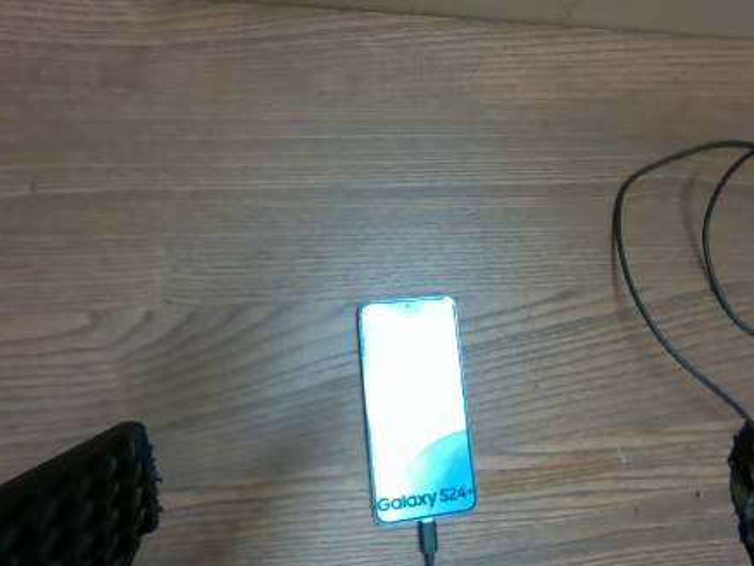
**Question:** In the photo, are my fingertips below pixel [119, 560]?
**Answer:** No.

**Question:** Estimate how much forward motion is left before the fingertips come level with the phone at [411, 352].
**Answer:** Approximately 27.6 centimeters.

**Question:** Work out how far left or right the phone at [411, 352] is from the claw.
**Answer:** Left 1.1 centimeters.

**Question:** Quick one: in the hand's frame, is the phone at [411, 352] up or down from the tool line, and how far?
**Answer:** Down 17.8 centimeters.

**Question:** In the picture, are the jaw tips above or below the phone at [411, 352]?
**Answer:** Below.

